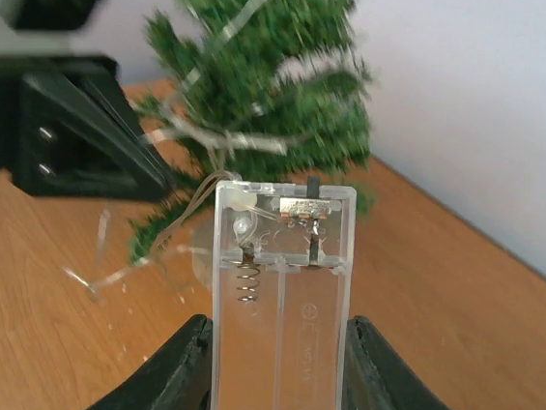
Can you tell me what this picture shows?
Black gripper fingers are at a clear plastic battery case with wires, in front of a small artificial green tree on a wood-coloured surface beside a pale wall.

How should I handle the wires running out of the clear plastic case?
Move them gently and avoid tugging, so they don't snag or pull loose.

For this image, determine the depth of the point at (x=22, y=378). Answer in centimeters.
38.0

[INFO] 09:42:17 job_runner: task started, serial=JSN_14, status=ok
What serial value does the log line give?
JSN_14

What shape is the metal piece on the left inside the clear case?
A coiled spring

Could you figure out which of the point at (x=59, y=353) and the battery box at pixel (x=281, y=291) is farther away?
point at (x=59, y=353)

